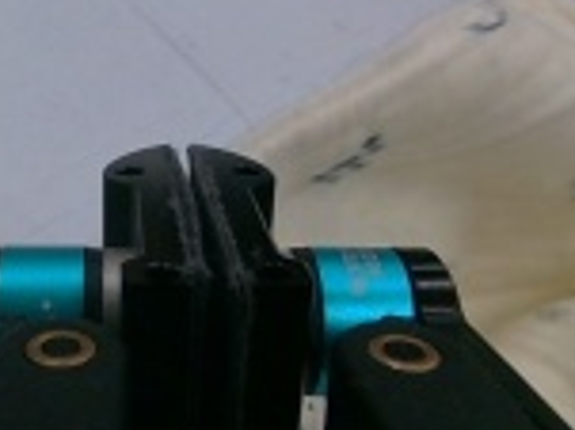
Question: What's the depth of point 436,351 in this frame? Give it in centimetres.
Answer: 8.0cm

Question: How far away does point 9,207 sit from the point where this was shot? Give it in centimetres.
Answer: 18.3cm

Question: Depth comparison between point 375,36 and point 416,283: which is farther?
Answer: Point 375,36

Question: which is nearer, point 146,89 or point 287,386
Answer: Point 287,386

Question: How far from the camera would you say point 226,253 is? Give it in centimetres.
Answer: 8.9cm

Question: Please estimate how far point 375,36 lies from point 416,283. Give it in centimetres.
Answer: 20.4cm

